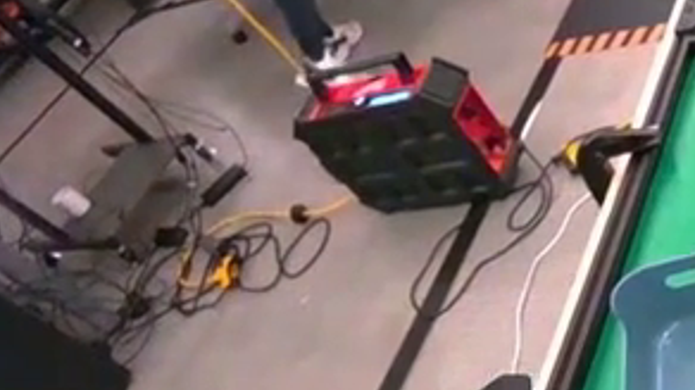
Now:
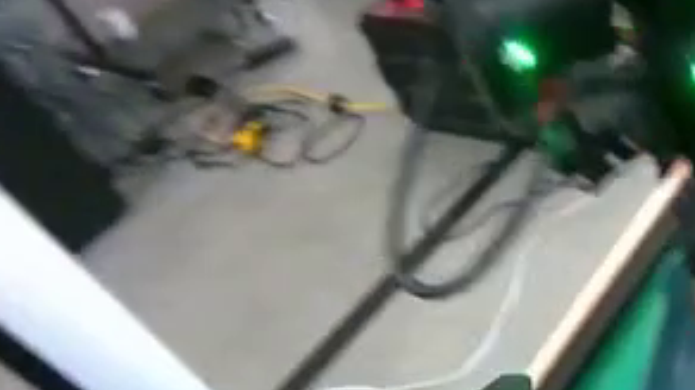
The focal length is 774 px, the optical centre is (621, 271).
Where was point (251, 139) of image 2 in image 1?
[226, 273]
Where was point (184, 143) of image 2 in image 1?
[166, 297]
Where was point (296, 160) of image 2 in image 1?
[276, 280]
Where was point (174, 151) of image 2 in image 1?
[159, 307]
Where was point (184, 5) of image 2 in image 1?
[128, 165]
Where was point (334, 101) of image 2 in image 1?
[296, 212]
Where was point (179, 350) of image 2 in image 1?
out of view
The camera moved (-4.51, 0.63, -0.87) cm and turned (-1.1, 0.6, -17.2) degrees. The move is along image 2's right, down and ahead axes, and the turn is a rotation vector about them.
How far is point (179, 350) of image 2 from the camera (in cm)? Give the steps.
In image 1: out of view, so can't triangulate
Estimated depth ≈ 192.7 cm
